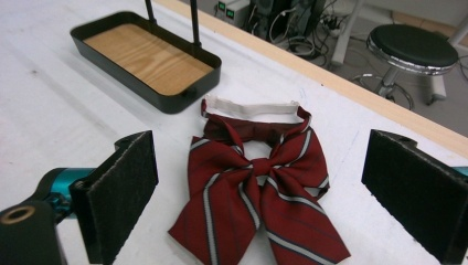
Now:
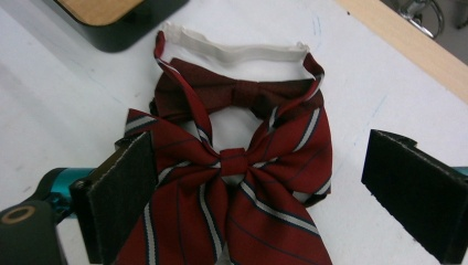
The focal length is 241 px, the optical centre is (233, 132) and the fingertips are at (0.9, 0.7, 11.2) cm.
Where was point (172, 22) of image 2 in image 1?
[210, 94]
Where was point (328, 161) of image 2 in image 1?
[323, 165]
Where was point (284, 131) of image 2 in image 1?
[290, 145]
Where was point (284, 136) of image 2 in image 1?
[290, 147]
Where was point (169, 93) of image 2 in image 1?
[213, 131]
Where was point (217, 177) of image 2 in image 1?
[251, 175]
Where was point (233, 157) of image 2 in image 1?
[260, 161]
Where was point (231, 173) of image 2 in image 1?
[260, 173]
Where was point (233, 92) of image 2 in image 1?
[254, 128]
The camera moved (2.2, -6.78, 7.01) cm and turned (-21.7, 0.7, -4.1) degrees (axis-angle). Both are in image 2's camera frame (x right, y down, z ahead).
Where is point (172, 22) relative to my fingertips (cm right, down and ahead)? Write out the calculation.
Same point in image 1: (210, 94)
Lens distortion: small
Corrected for the turn = (210, 94) rotated by (21.7, -0.7, 4.1) degrees = (210, -13)
Disparity in x = 210 - 172 = 38 px
Pixels from centre = 210 - 233 = -23 px
Depth = (focal length * move right - pixels from centre * move ahead) / disparity = (241 * 2.2 - (-23) * 7.01) / 38 = (530.2 - (-161.23)) / 38 = 691.43 / 38 = 18.2 cm
Right of the camera = (x - centre x) * depth / focal length = (172 - 233) * 18.2 / 241 = -4.6 cm
Down from the camera = (y - centre y) * depth / focal length = (22 - 132) * 18.2 / 241 = -8.3 cm
Offset = (right, down, depth) - fingertips = (-4.6, -8.3, 18.2) - (0.9, 0.7, 11.2) = (-5.5, -9.0, 7.0) cm
Would the fingertips close on that exact spot? no
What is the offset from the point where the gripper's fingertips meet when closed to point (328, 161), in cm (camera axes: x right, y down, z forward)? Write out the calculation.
Same point in image 1: (323, 165)
Lens distortion: small
Corrected for the turn = (323, 165) rotated by (21.7, -0.7, 4.1) degrees = (322, 79)
Disparity in y = 79 - 161 = -82 px
Pixels from centre = 79 - 132 = -53 px
Depth = (focal length * move down - pixels from centre * move ahead) / disparity = (241 * (-6.78) - (-53) * 7.01) / (-82) = (-1633.98 - (-371.53)) / (-82) = -1262.45 / (-82) = 15.4 cm
Right of the camera = (x - centre x) * depth / focal length = (328 - 233) * 15.4 / 241 = 6.1 cm
Down from the camera = (y - centre y) * depth / focal length = (161 - 132) * 15.4 / 241 = 1.9 cm
Offset = (right, down, depth) - fingertips = (6.1, 1.9, 15.4) - (0.9, 0.7, 11.2) = (5.2, 1.2, 4.2) cm
Would the fingertips close on that exact spot? no
